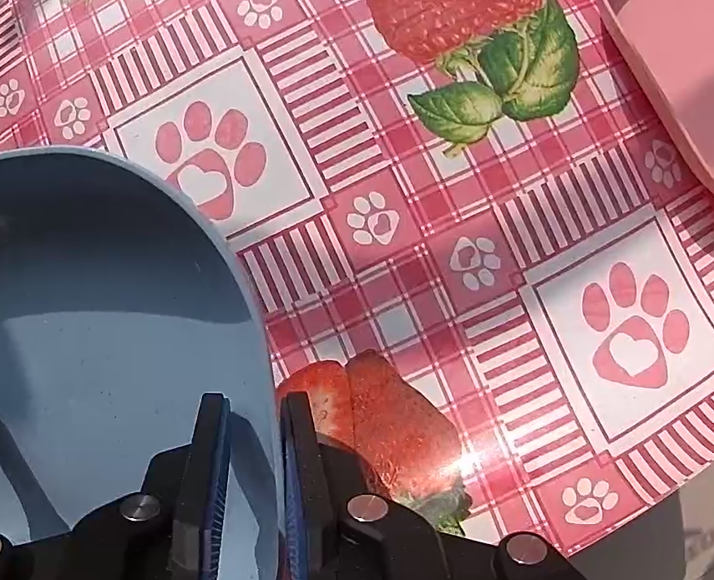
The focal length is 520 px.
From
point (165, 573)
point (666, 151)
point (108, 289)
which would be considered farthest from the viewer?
point (666, 151)

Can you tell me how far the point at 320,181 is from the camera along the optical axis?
0.598 ft

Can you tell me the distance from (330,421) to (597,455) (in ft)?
0.348

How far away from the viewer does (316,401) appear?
18.3 centimetres

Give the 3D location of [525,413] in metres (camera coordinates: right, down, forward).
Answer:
(0.063, 0.045, 0.180)

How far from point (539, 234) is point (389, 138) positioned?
6.5 cm

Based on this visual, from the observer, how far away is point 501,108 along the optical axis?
0.180 m

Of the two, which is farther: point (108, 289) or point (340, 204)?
point (340, 204)

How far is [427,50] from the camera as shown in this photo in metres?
0.180

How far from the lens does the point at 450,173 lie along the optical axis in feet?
0.593

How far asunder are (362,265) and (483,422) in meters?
0.072

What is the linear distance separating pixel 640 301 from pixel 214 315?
0.156 meters

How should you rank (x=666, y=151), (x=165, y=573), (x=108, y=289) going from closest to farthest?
(x=165, y=573) < (x=108, y=289) < (x=666, y=151)

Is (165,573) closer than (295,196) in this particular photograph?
Yes

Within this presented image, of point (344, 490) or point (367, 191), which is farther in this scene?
point (367, 191)

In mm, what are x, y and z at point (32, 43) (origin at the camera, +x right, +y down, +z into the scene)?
(-144, -115, 182)

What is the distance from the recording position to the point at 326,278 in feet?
0.600

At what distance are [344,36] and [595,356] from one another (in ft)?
0.497

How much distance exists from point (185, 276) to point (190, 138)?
3.50 inches

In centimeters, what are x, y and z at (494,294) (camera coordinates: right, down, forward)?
(5.0, 0.2, 18.0)

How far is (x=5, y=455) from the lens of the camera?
117 millimetres

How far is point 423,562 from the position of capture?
6.8 centimetres

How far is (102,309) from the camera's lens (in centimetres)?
11.4
